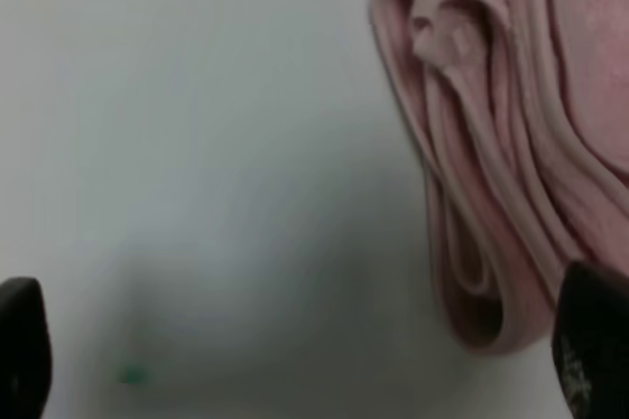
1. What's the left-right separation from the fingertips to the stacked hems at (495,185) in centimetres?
Right 6.2 centimetres
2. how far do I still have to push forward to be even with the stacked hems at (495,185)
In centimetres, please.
8.0 centimetres
